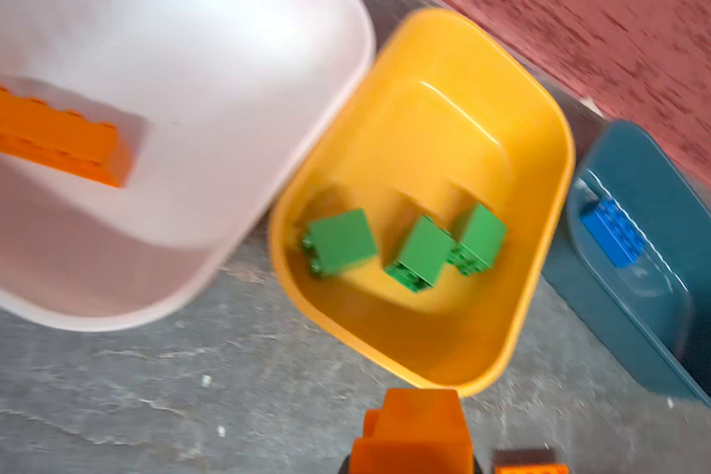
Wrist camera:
1. In the OpenGL convention, where the camera looks down the negative z axis, which object has a z value nearer to zero, the orange lego at <27, 129> or the green brick at <477, 229>?
The orange lego.
2. If this photo were rotated a quarter turn anticlockwise, which part would the orange lego at <27, 129> end up in, top or bottom?
Bottom.
3. From the middle of the image, which direction, left or right, should a sideways sweep go so that it reaches the border having never met the green brick at <477, 229>?
Left.
4. Scanning upward from the bottom edge of the image, which of the green brick at <477, 229> or the orange lego at <27, 129> do you hit last?
The orange lego.
5. If the image were rotated 180 degrees in its own plane, which side of the green brick at <477, 229> would the orange lego at <27, 129> be on, left or right?
Right.
